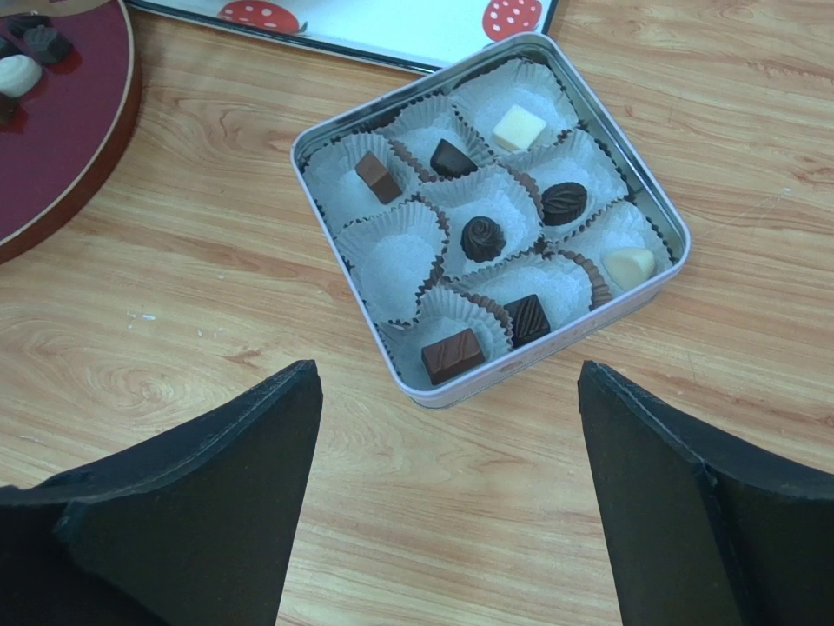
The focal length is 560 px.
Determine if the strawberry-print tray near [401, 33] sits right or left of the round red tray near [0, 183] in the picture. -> right
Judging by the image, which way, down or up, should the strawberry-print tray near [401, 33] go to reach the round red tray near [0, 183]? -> down
